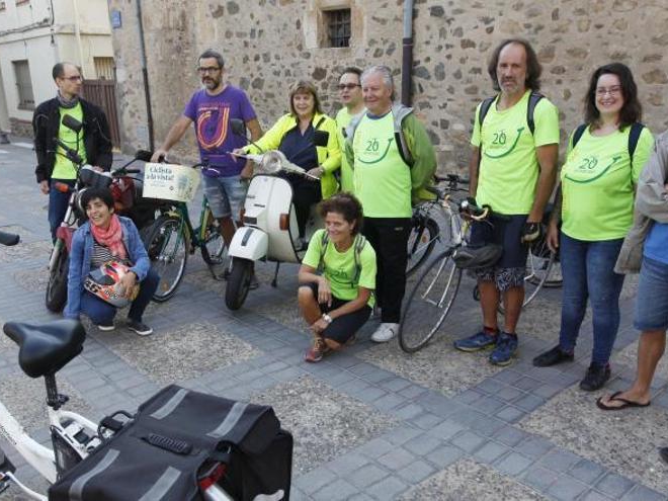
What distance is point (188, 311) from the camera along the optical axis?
4.83 metres

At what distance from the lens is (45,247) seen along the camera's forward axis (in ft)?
21.4

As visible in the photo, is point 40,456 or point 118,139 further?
point 118,139

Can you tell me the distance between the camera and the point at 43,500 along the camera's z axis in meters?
2.31

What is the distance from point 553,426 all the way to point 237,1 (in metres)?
9.03

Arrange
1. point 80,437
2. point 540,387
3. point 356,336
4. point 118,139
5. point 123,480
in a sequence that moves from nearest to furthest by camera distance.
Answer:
point 123,480 < point 80,437 < point 540,387 < point 356,336 < point 118,139

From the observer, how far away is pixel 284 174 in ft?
15.3

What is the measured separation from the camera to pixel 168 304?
5.00 metres

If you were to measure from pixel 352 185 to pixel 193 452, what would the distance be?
3.07m

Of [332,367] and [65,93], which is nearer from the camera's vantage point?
[332,367]

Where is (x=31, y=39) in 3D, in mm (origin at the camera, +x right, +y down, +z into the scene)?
(-8717, -6075, 17543)

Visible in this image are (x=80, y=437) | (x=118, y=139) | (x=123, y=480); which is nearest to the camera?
(x=123, y=480)

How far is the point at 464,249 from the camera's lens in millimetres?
3726

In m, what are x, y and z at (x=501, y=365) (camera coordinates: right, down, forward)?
(1.05, 0.72, 3.79)

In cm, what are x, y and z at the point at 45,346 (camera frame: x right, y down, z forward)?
(-100, 33, 210)

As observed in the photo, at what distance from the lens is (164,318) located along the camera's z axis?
469cm

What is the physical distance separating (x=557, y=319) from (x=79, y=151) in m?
4.08

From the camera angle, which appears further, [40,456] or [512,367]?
[512,367]

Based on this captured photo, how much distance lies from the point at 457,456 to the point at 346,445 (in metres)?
0.54

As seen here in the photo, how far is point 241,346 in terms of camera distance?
415cm

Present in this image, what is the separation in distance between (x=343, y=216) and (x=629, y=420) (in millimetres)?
1929

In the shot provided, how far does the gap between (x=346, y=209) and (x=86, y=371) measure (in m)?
1.91

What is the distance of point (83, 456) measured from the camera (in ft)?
6.99
